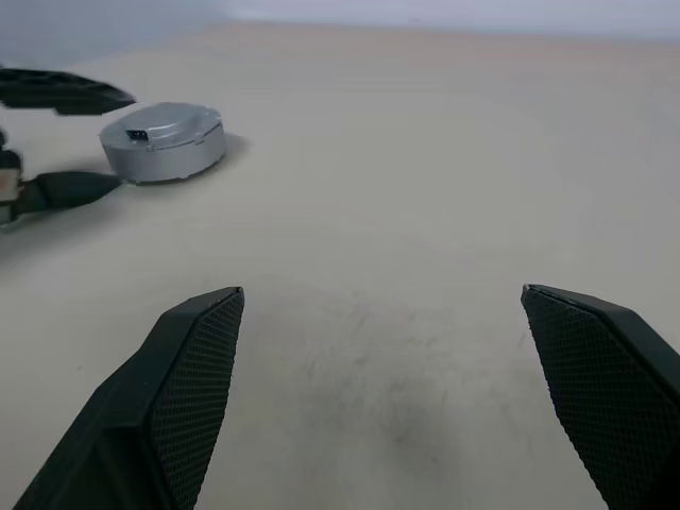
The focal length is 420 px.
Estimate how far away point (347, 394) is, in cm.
15.9
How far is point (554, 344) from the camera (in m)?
0.09
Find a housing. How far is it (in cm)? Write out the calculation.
Position in the image: (164, 139)
Edges: (105, 153), (223, 131)
Size in pixels = sqrt((223 - 105)**2 + (153 - 131)**2) = 120 px
Actual size ~ 8.1 cm
Distance from the camera = focal length * actual size / size in pixels = 420 * 8.1 / 120 = 28.4 cm
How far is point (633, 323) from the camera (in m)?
0.07
